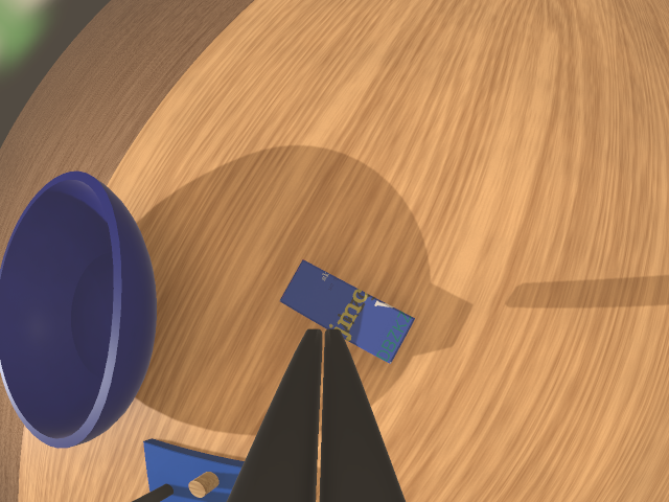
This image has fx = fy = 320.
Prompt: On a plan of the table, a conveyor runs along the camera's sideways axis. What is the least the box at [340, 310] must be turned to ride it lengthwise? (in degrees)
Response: 29°

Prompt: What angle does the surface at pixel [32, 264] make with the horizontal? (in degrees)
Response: 68°

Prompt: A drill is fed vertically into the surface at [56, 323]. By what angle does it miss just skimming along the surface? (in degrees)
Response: 46°

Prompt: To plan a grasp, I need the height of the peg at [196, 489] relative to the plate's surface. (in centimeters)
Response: 1.3 cm

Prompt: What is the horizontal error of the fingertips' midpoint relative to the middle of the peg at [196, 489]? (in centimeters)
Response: 9.8 cm

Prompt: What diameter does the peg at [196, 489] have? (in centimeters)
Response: 0.9 cm

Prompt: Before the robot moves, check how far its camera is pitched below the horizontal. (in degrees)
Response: 72°

